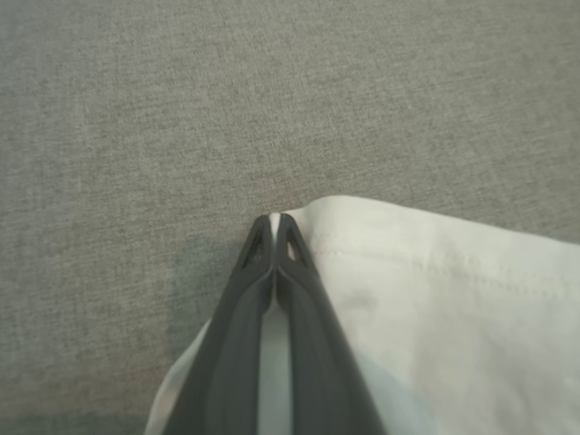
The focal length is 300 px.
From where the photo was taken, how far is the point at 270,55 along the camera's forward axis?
10.9 centimetres

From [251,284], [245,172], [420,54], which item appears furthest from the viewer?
[420,54]

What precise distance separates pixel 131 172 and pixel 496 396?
12.8 centimetres

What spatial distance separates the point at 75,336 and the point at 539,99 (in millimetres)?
180

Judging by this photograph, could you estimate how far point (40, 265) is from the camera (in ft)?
0.27

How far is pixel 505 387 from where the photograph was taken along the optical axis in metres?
0.09

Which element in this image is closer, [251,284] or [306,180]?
[251,284]

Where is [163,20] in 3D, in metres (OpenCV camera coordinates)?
(-0.050, -0.078, 0.109)

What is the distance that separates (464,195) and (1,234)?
14.9 cm

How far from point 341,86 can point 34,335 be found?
12.7 centimetres

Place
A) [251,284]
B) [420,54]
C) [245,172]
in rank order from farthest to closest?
[420,54] → [245,172] → [251,284]

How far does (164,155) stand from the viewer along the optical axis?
9.4 cm

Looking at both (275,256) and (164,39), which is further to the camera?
(164,39)

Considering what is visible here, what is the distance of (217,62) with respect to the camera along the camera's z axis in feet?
0.34

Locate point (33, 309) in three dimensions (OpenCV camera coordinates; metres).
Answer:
(-0.074, 0.027, 0.079)

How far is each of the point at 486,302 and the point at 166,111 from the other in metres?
0.12

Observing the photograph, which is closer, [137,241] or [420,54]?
[137,241]

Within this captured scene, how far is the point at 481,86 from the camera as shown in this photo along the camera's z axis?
0.12 metres

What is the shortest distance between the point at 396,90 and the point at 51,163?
0.402 ft

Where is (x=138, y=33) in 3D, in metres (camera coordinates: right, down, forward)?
(-0.058, -0.072, 0.106)

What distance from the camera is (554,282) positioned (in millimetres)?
96

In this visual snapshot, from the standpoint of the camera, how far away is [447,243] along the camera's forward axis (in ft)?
0.32

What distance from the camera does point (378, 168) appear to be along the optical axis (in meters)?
0.10
